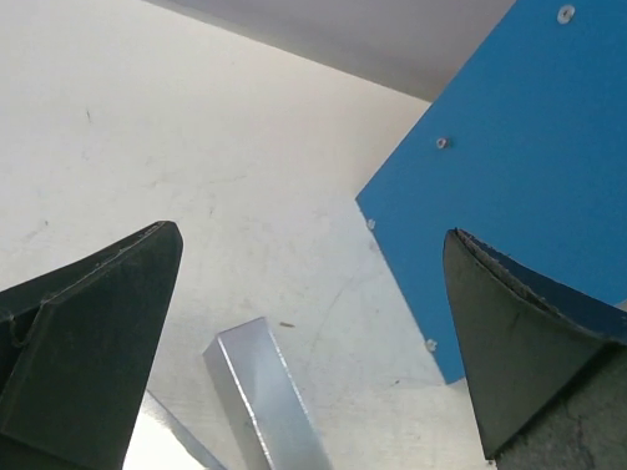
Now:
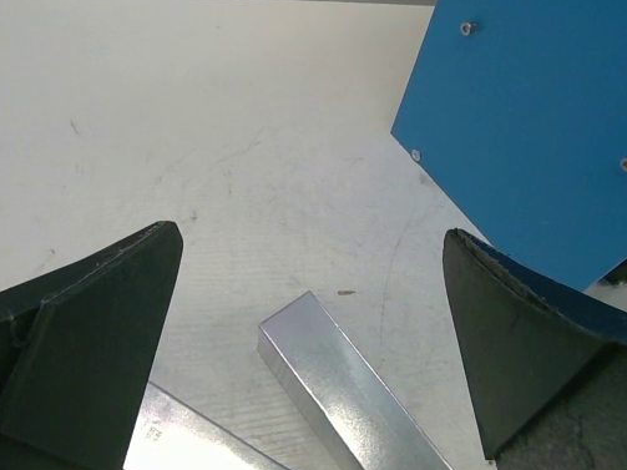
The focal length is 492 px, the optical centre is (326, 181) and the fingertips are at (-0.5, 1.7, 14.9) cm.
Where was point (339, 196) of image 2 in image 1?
[300, 241]
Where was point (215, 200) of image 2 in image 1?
[196, 216]
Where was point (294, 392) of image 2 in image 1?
[229, 396]
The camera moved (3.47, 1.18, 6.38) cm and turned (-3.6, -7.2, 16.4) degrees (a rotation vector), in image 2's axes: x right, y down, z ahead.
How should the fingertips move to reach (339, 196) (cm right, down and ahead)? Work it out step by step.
Same point in image 1: (300, 241)
Lens distortion: small
Corrected for the turn = (300, 241) rotated by (3.6, 7.2, -16.4) degrees = (375, 206)
Parallax in x = 375 - 339 = 36 px
Pixels from centre = 375 - 326 = 49 px
Depth = (focal length * move right - pixels from centre * move ahead) / parallax = (492 * 3.47 - 49 * 6.38) / 36 = (1707.24 - 312.62) / 36 = 1394.62 / 36 = 38.7 cm
Right of the camera = (x - centre x) * depth / focal length = (339 - 326) * 38.7 / 492 = 1.0 cm
Down from the camera = (y - centre y) * depth / focal length = (196 - 181) * 38.7 / 492 = 1.2 cm
From the fingertips = (right, down, depth) - fingertips = (1.0, 1.2, 38.7) - (-0.5, 1.7, 14.9) = (1.5, -0.5, 23.8) cm
Would closing now pinch that exact spot? no
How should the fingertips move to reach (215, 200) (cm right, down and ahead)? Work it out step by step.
Same point in image 1: (196, 216)
Lens distortion: small
Corrected for the turn = (196, 216) rotated by (3.6, 7.2, -16.4) degrees = (270, 211)
Parallax in x = 270 - 215 = 55 px
Pixels from centre = 270 - 326 = -56 px
Depth = (focal length * move right - pixels from centre * move ahead) / parallax = (492 * 3.47 - (-56) * 6.38) / 55 = (1707.24 - (-357.28)) / 55 = 2064.52 / 55 = 37.5 cm
Right of the camera = (x - centre x) * depth / focal length = (215 - 326) * 37.5 / 492 = -8.5 cm
Down from the camera = (y - centre y) * depth / focal length = (200 - 181) * 37.5 / 492 = 1.4 cm
From the fingertips = (right, down, depth) - fingertips = (-8.5, 1.4, 37.5) - (-0.5, 1.7, 14.9) = (-8.0, -0.3, 22.6) cm
Would closing now pinch that exact spot? no
